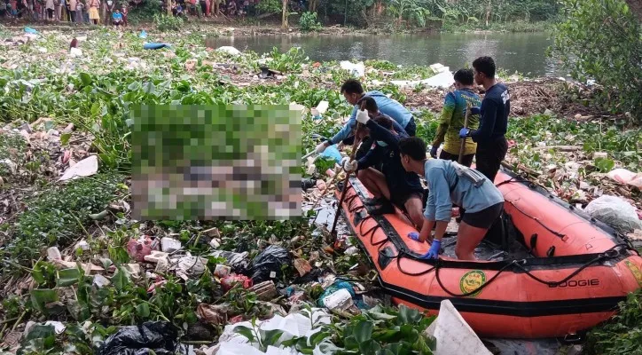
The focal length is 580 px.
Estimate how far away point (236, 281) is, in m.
4.05
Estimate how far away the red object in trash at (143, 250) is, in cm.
441.4
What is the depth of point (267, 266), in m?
4.29
